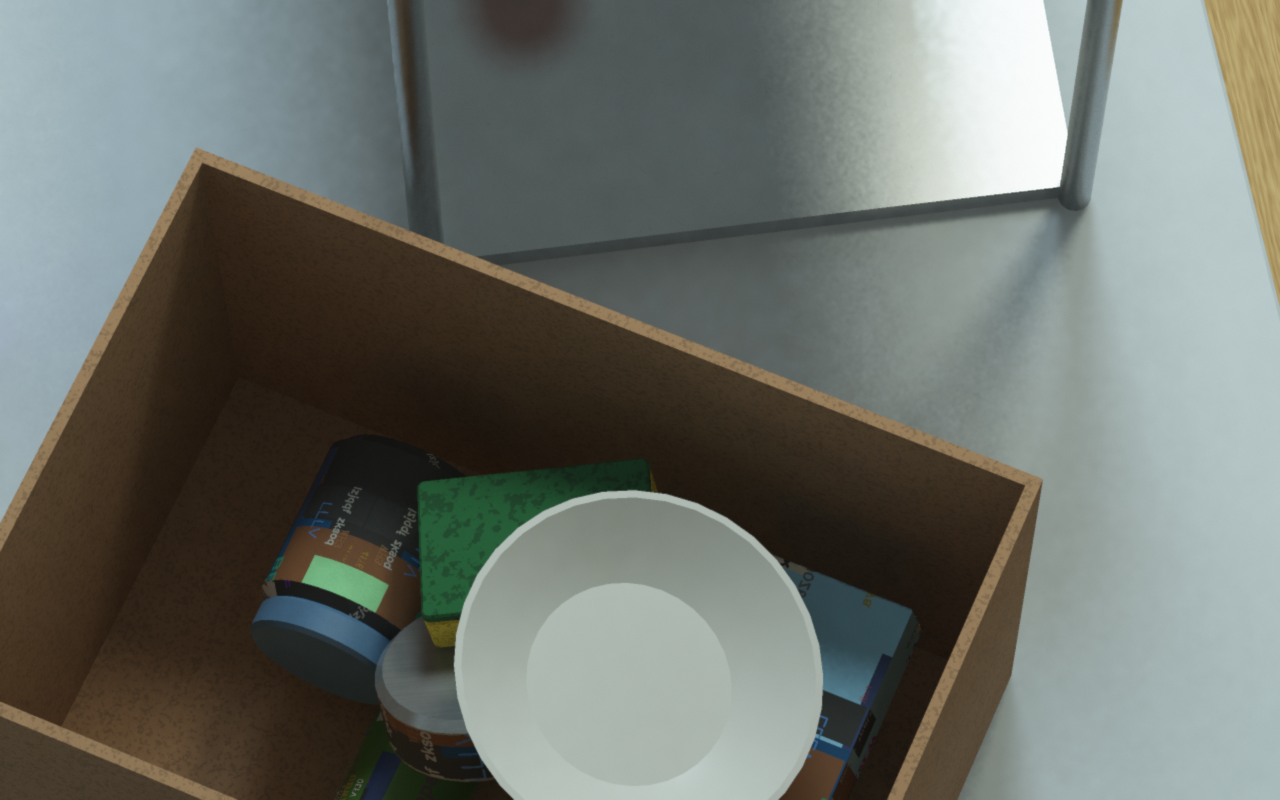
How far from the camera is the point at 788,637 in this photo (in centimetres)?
225.9

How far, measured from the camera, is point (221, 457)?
2467 millimetres

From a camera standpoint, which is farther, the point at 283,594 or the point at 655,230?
the point at 655,230

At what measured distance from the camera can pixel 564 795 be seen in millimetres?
2224

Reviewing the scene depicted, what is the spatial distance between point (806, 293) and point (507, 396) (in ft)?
0.634

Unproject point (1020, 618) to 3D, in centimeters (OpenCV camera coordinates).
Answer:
(16.4, 9.4, 236.4)

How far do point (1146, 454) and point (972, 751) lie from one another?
0.175 metres

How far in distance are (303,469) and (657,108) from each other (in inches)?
9.38

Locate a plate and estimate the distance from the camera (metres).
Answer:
(637, 657), 2.259 metres

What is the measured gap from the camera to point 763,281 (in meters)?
2.505

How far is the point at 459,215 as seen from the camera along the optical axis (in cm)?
250.6

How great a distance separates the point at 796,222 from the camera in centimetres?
250.9

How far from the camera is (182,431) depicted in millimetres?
2423

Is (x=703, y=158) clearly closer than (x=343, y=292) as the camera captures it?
No

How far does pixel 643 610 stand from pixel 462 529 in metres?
0.089

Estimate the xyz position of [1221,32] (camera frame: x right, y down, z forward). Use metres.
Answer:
(0.360, -0.228, 3.399)

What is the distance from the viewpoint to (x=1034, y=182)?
8.240ft

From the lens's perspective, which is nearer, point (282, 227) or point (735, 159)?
point (282, 227)
